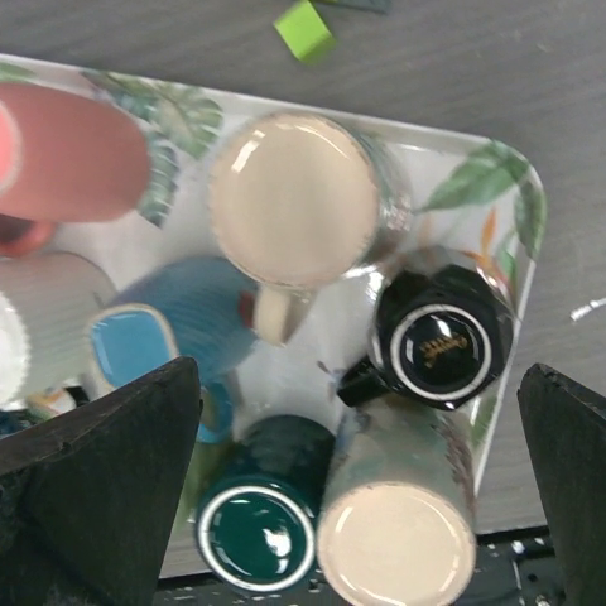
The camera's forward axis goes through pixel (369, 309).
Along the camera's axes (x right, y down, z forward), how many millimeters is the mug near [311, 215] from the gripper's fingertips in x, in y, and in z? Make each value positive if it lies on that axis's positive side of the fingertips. (-21, -57, 77)
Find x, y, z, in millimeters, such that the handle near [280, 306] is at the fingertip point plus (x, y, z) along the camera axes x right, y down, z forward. (-44, -20, 140)
